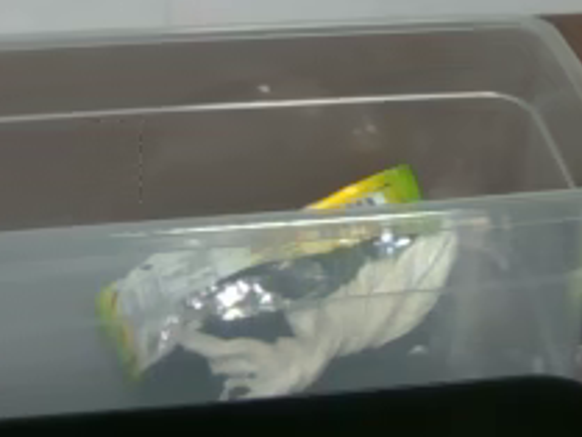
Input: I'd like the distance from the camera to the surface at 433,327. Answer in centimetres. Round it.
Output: 27 cm
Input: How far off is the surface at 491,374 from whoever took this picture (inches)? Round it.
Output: 11 in
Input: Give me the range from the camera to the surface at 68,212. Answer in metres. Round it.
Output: 0.38 m
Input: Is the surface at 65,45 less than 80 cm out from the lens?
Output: Yes
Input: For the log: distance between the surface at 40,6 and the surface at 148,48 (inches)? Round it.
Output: 11 in
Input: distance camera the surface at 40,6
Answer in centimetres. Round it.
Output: 59 cm
